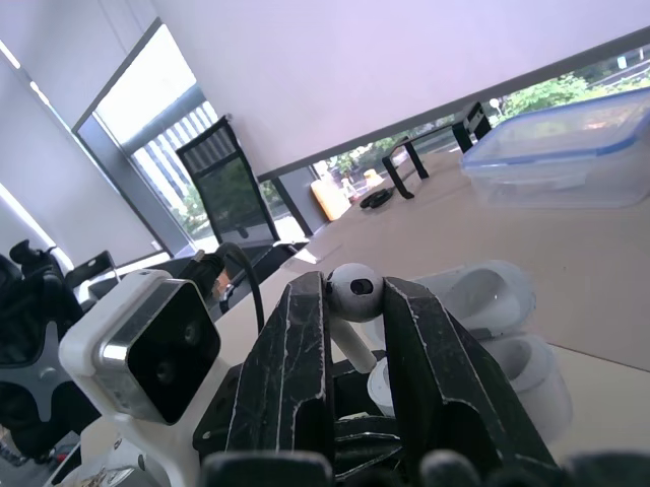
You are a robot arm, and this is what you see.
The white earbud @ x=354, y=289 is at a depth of 3.6in.
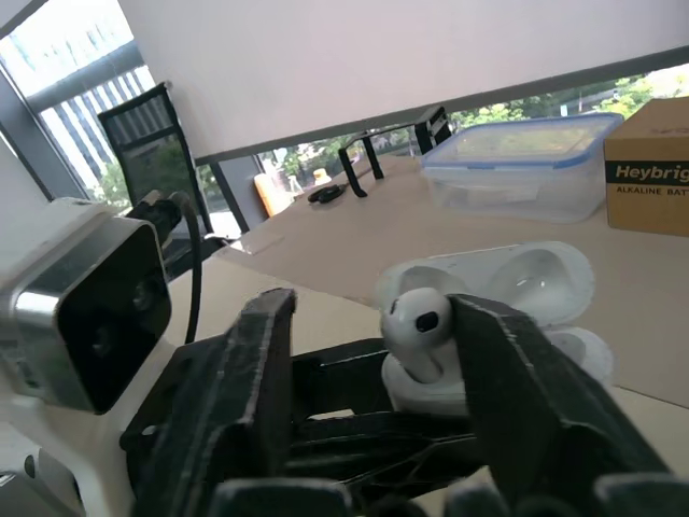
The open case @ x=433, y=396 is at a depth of 3.9in.
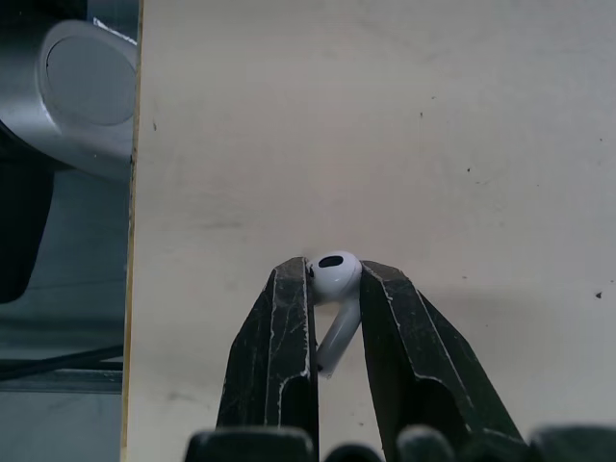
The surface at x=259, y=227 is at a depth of 3.9in.
